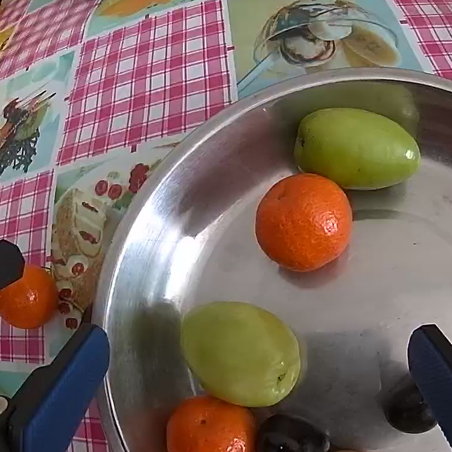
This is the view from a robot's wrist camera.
A puck slides from the large green fruit at pixel column 363, row 150 horizontally toward the right border of the image. Will it go over the image's central vertical line?
No.
Suppose a sheet of paper hides the photo's left half. Would most of the large green fruit at pixel column 363, row 150 be hidden?
No.
Would a gripper nudging the orange at pixel column 303, row 224 straight to the image's closest side edge push it left or right?
Right.
